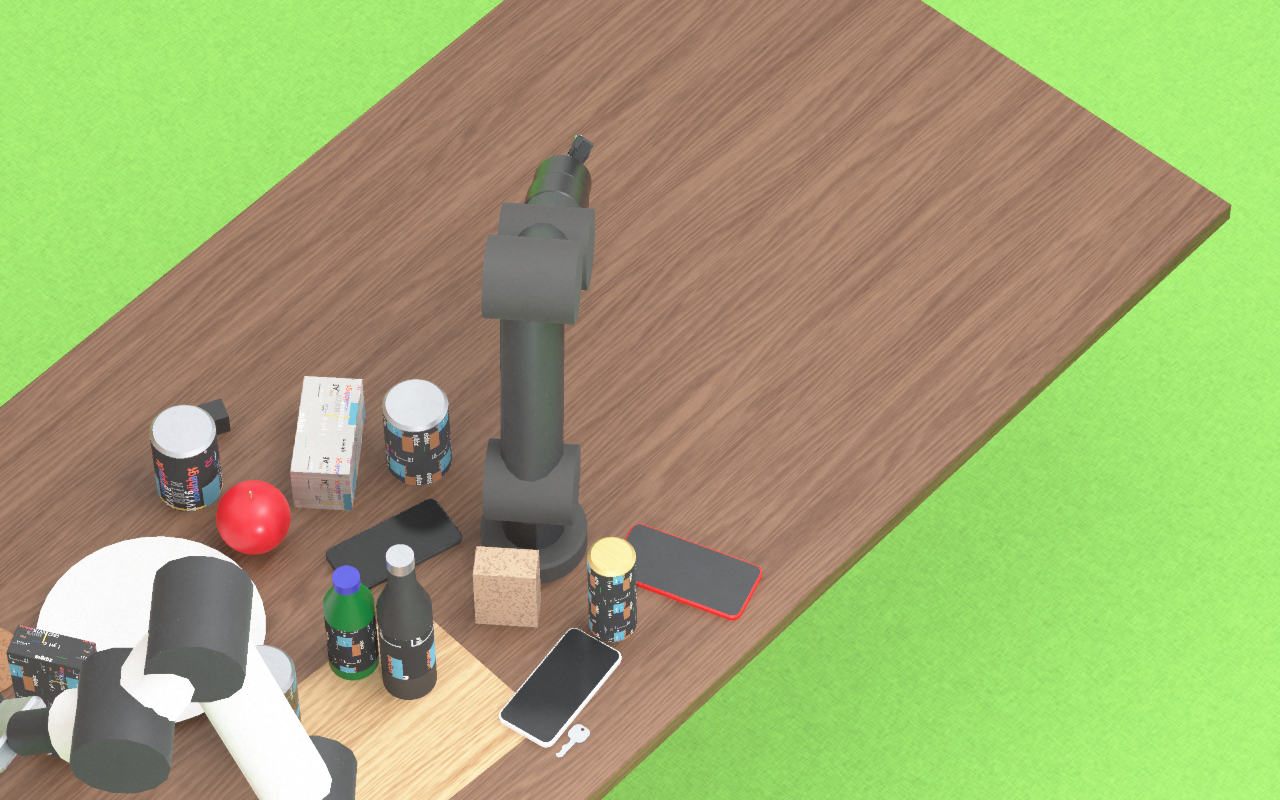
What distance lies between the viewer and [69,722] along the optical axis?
488.2 cm

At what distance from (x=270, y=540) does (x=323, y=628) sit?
0.115m

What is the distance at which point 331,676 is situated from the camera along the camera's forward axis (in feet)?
17.556

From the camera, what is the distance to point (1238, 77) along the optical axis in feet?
22.965

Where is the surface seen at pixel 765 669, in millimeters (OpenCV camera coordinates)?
(164, 353, 6390)

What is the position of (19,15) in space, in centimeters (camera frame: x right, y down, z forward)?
(-90.2, -55.9, 709.0)

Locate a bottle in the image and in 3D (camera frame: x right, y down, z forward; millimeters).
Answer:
(405,629), at (-251, 246, 5223)

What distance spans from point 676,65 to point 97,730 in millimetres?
1410

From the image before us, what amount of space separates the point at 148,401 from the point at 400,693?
50.9 cm

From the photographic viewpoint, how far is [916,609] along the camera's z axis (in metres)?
6.445

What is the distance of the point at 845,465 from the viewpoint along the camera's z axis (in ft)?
18.108

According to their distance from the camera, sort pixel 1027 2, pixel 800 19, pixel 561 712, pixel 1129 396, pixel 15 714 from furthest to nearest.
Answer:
pixel 1027 2 > pixel 1129 396 > pixel 800 19 > pixel 561 712 > pixel 15 714

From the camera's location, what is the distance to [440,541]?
17.881 ft

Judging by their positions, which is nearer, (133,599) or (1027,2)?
(133,599)

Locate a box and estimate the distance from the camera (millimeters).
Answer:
(328, 443), 5456 millimeters

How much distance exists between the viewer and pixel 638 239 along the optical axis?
5720 millimetres

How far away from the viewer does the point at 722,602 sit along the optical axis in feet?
17.707

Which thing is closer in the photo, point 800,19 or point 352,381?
point 352,381

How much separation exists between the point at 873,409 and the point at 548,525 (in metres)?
0.431
